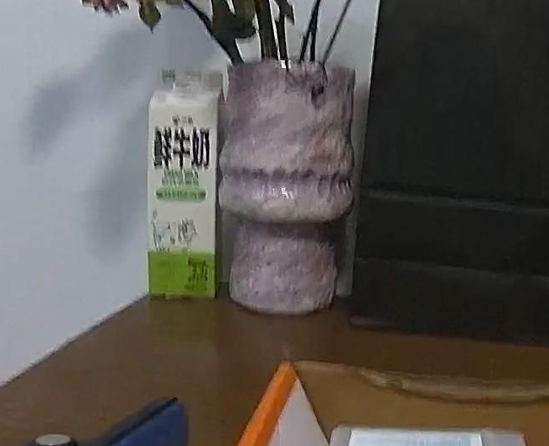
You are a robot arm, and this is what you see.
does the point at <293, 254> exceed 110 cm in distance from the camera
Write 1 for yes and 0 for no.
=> 0
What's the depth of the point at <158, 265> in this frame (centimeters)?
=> 66.0 cm or so.
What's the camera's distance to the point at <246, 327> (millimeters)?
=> It's about 587 mm away.
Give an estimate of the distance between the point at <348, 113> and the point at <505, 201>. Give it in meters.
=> 0.173 m
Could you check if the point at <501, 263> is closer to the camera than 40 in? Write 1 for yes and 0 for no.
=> 1
